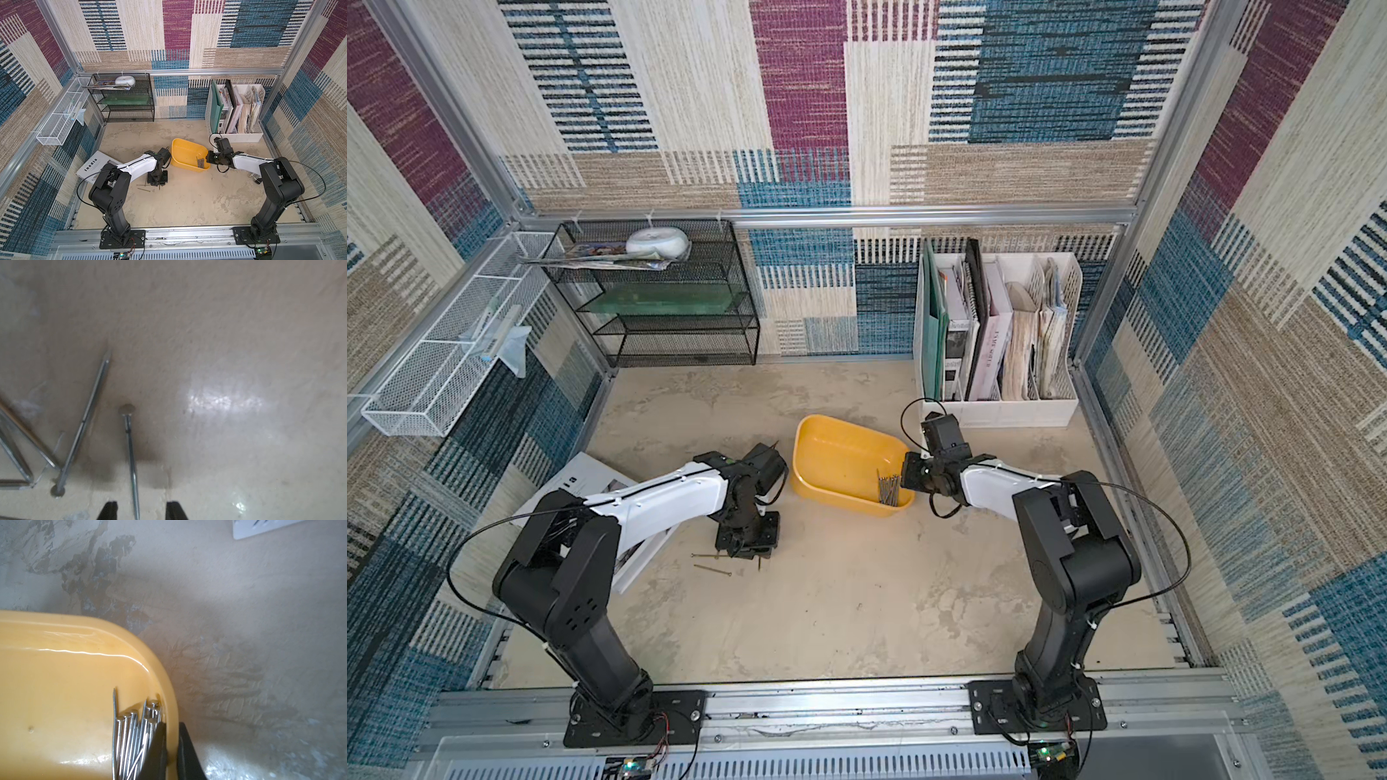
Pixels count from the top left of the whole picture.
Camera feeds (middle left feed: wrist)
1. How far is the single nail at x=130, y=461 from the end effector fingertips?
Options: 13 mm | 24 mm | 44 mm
24 mm
